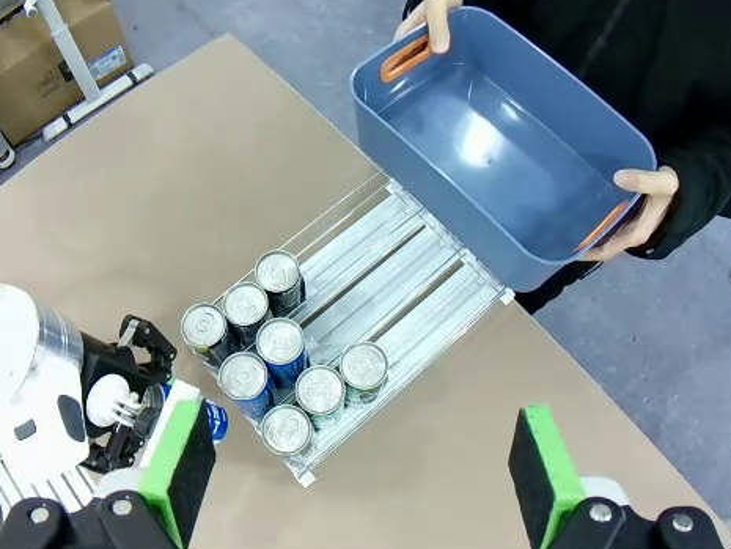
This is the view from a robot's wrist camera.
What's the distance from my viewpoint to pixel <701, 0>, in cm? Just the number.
46.5
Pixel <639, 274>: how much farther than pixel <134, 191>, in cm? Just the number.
99.0
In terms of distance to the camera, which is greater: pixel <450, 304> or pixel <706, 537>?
pixel <450, 304>
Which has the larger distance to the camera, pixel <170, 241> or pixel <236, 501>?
pixel <170, 241>
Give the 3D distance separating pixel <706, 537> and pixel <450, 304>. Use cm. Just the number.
67.9
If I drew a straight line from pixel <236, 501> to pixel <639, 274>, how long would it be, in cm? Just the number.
161.6
